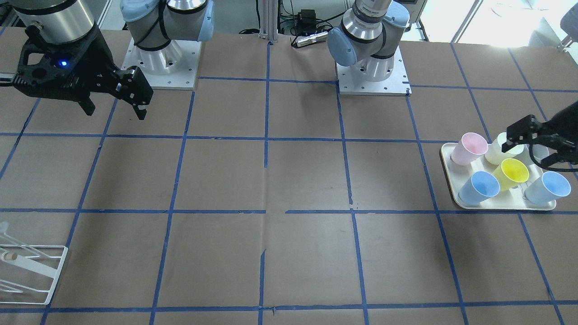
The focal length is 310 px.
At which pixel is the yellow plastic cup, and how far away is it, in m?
(513, 172), 0.894 m
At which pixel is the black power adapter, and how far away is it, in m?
(308, 15), 2.259 m
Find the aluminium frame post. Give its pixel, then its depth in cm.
(268, 30), 116.0 cm
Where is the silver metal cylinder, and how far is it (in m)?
(303, 41), 1.171 m
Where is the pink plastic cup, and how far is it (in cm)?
(471, 145), 93.8 cm
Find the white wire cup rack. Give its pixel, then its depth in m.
(11, 258), 0.599 m
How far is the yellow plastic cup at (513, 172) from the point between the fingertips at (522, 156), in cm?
26.0
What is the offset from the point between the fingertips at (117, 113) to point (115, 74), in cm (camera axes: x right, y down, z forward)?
4.3, -4.5, -8.5
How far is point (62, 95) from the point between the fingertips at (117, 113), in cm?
16.9
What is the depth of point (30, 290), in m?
0.709
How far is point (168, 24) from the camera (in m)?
0.913
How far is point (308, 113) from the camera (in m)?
1.031
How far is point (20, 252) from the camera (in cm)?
76.2
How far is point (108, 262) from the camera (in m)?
0.768
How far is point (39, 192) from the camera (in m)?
0.848
